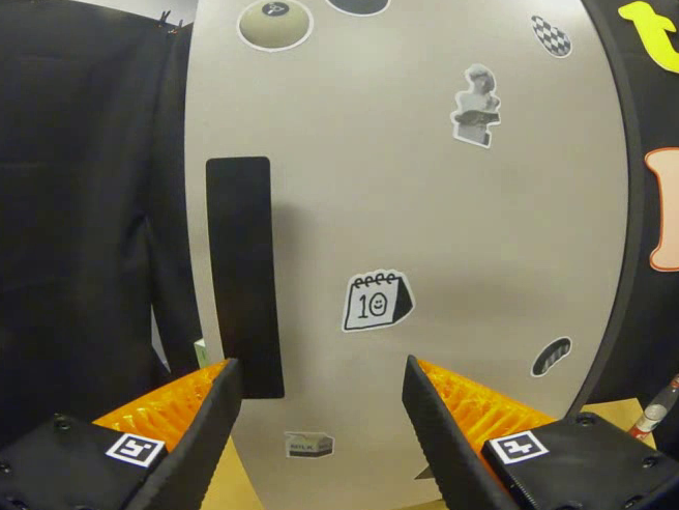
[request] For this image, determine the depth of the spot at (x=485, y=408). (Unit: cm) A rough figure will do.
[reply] Its depth is about 11 centimetres.
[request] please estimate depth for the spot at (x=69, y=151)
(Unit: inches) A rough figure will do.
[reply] It's roughly 27 inches from the lens.
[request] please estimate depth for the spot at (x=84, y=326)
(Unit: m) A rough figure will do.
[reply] That's 0.73 metres.
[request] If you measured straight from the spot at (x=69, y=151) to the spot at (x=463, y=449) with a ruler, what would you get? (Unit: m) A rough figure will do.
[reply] I'd say 1.08 metres.
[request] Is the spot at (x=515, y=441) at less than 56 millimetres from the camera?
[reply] No
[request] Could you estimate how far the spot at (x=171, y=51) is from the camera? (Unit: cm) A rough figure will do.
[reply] About 90 centimetres.
